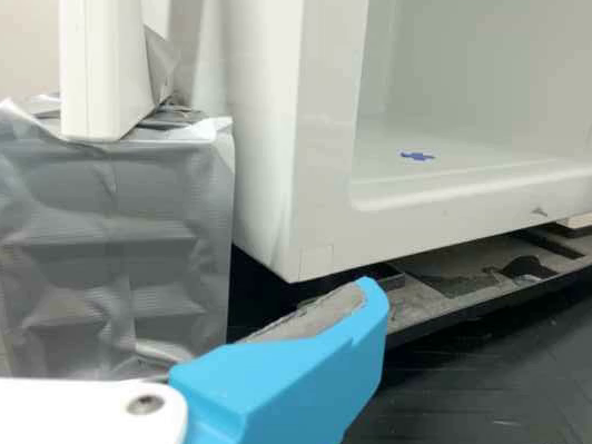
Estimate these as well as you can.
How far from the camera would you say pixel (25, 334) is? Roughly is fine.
8 inches
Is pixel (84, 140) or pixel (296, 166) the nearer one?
Pixel (84, 140)
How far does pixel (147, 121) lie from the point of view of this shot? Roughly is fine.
8 inches
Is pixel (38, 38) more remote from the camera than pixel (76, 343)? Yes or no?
Yes
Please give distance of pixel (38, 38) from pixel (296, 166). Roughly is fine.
27 inches
